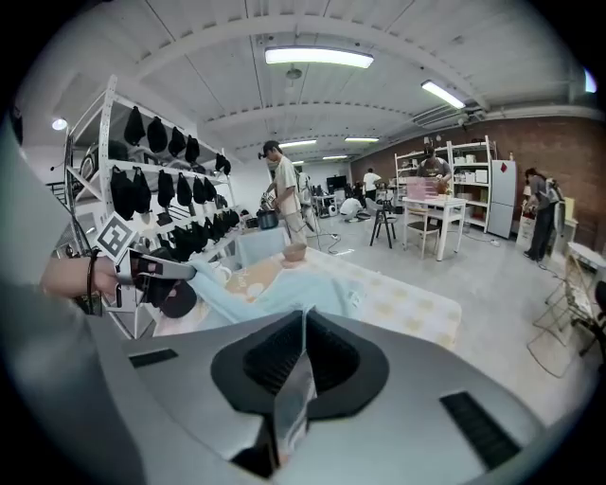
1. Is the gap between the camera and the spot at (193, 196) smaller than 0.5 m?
no
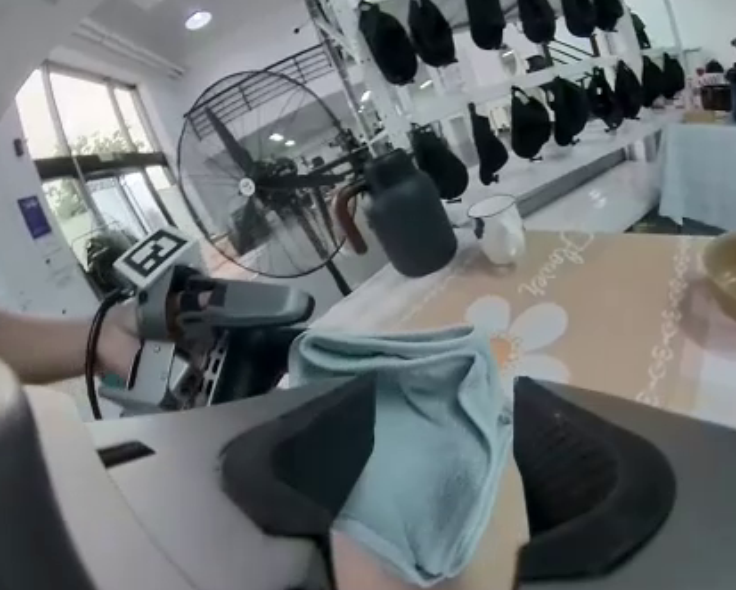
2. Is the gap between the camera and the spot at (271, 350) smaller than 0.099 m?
no
